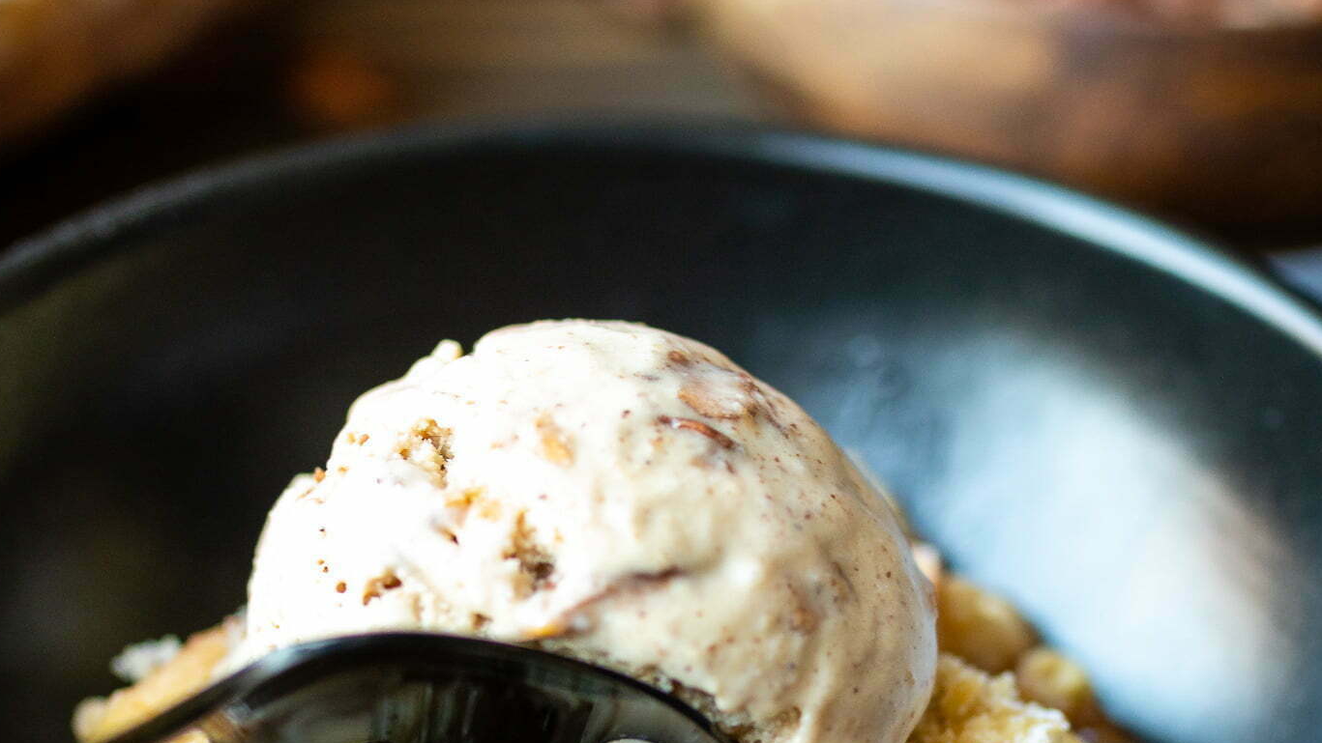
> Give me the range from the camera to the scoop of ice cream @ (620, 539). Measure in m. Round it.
Somewhere near 0.24m.
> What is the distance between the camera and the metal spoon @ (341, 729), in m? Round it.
Roughly 0.24m from the viewpoint.
